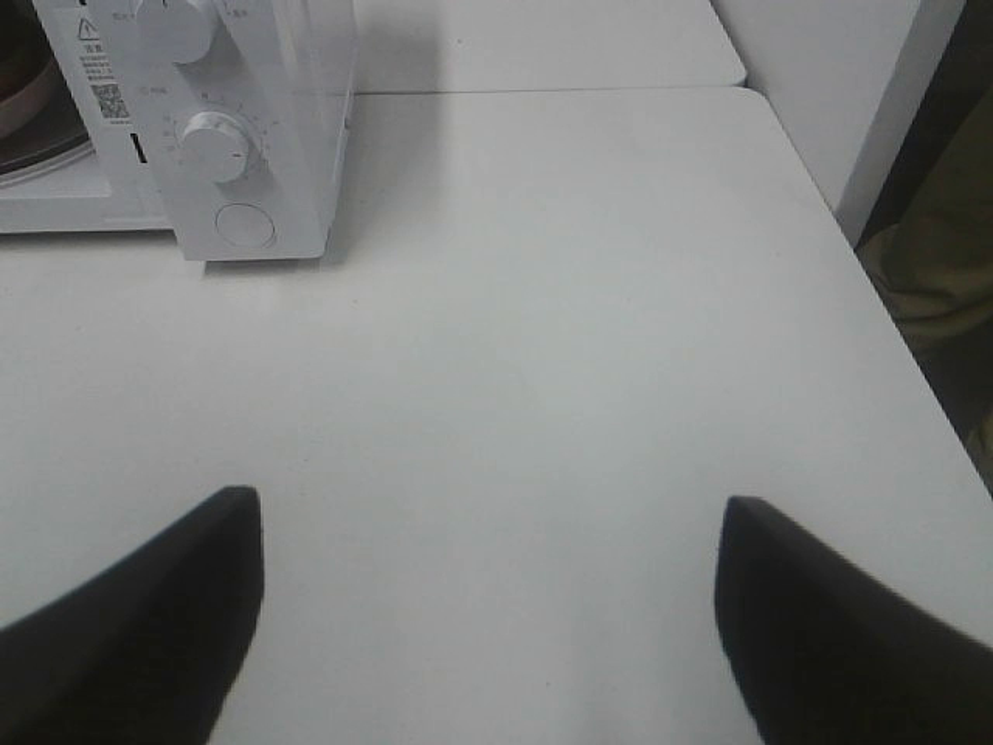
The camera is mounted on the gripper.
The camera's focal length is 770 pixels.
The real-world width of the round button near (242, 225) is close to 4 centimeters.
